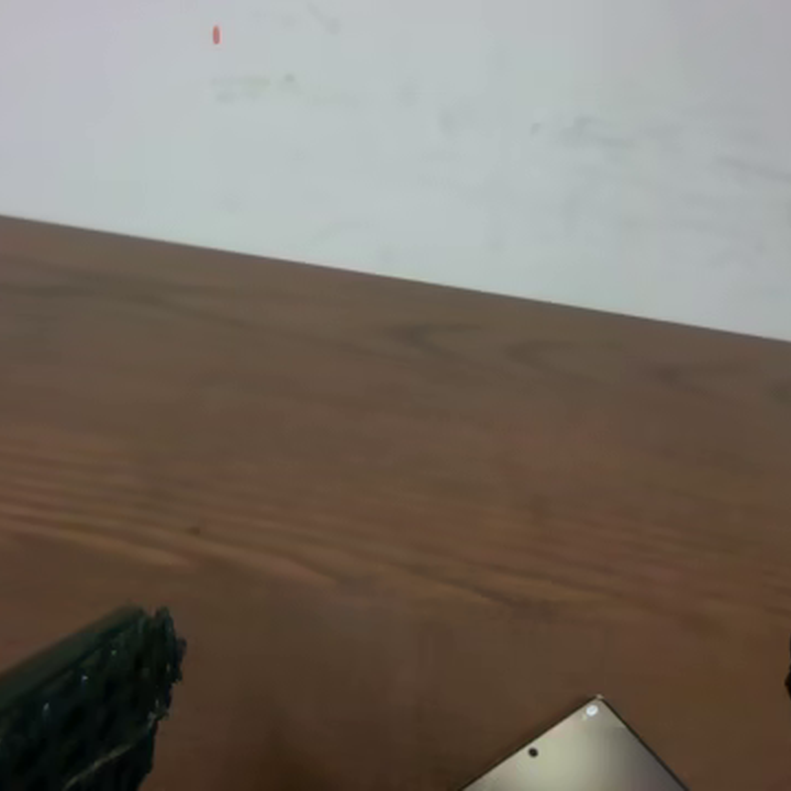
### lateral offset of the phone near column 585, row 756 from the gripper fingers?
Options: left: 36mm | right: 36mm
right: 36mm

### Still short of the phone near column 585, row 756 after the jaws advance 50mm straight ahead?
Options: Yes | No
Yes

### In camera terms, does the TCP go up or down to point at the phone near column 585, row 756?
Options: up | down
down

